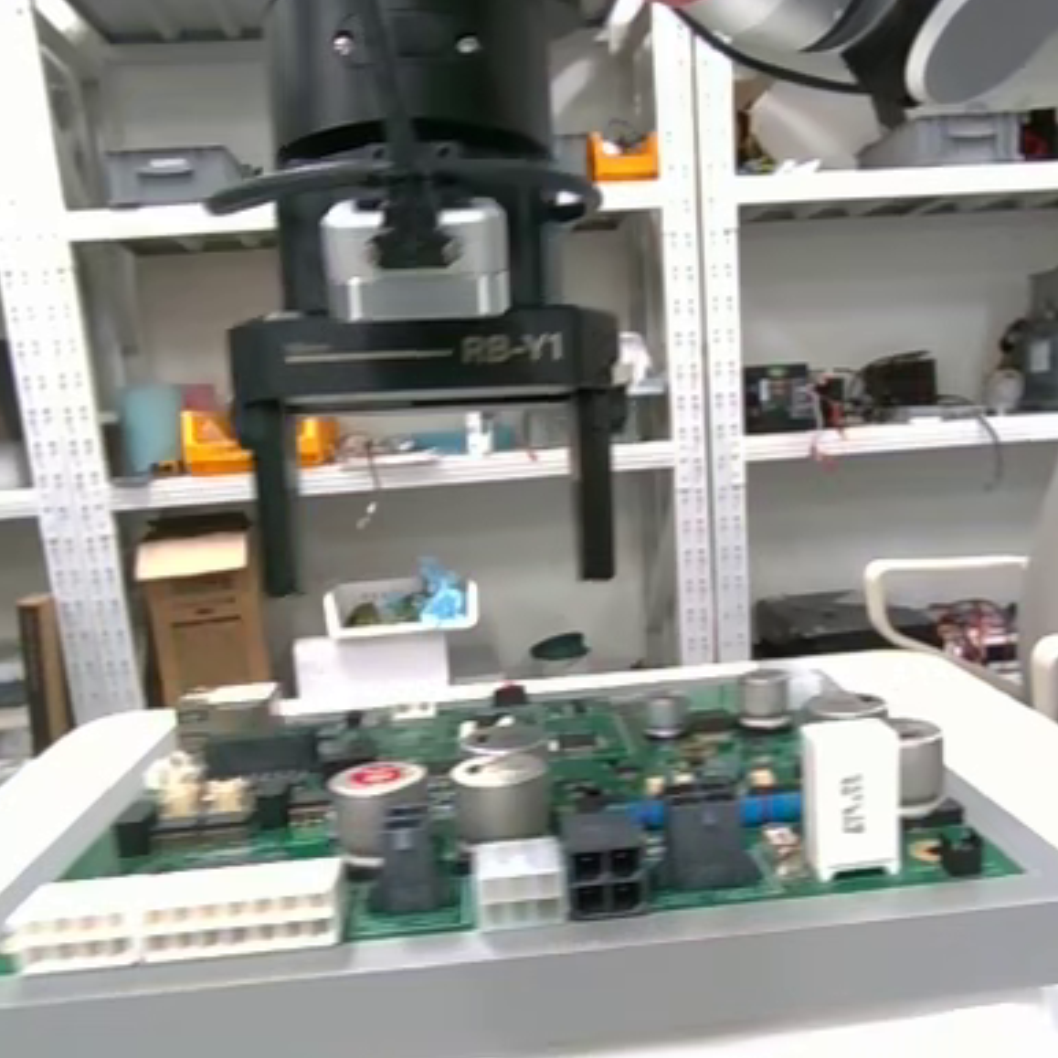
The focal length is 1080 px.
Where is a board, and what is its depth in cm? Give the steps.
Pixel: (566, 859)
Edge pixels: (20, 906), (1025, 825)
Span in the image = √((1025 − 20)² + (906 − 825)²) = 1008 px
Real span ≈ 18.2 cm
Depth = focal length × real span / span in the image = 1080 × 18.2 / 1008 = 19.5 cm
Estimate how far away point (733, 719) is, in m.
0.286
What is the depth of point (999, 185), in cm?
234.9
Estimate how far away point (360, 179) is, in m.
0.271
